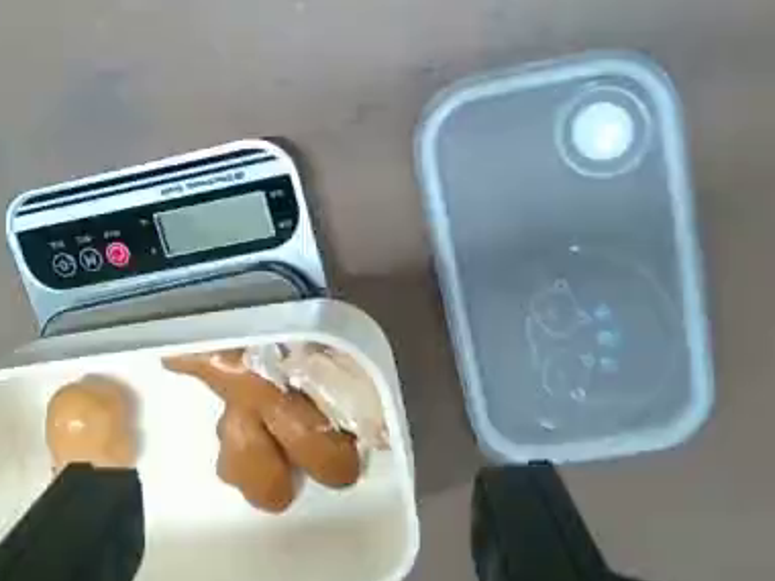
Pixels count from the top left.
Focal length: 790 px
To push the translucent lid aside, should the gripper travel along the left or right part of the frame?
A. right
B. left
A
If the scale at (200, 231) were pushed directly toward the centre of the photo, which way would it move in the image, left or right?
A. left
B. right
B
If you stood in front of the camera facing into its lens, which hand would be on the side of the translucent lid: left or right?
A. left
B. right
A
